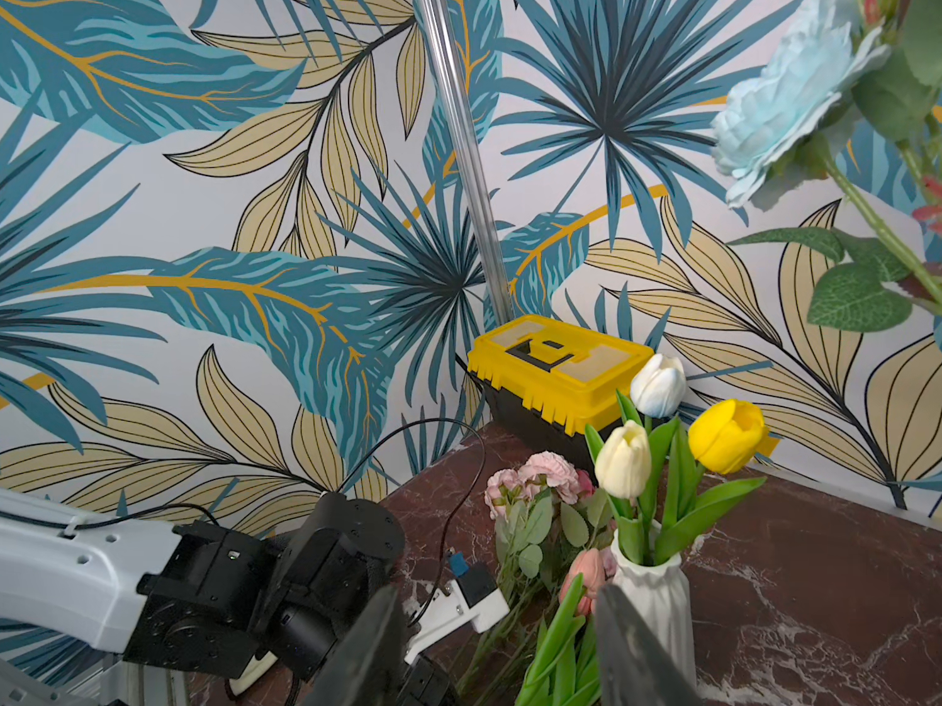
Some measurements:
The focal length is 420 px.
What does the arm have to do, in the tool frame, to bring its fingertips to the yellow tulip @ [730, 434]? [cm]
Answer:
right by 12.8cm; down by 4.9cm; forward by 13.2cm
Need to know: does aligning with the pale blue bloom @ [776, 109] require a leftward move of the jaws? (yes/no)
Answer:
no
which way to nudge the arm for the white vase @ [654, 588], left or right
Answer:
right
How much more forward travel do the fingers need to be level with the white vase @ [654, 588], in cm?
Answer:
16.0cm
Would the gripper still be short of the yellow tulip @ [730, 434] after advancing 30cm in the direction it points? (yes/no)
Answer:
no
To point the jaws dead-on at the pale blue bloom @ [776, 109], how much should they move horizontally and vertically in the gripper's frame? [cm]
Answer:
right by 11.9cm; up by 9.8cm
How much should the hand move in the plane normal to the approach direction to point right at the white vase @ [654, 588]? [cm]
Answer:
right by 12.1cm; down by 20.3cm
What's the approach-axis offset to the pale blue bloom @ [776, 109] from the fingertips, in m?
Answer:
0.147m
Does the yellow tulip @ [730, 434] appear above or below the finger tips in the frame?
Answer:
above
